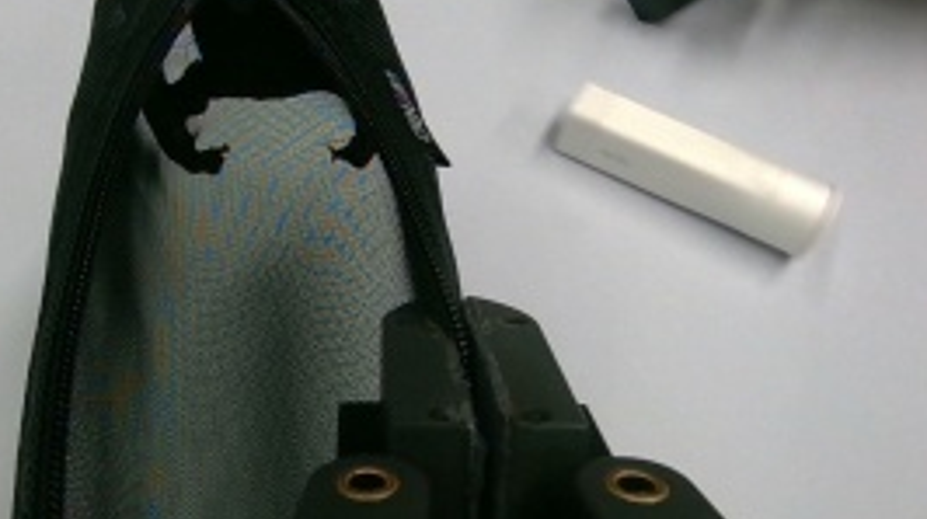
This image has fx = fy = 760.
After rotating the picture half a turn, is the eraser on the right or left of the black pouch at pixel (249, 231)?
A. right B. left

B

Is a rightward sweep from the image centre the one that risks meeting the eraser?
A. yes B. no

A

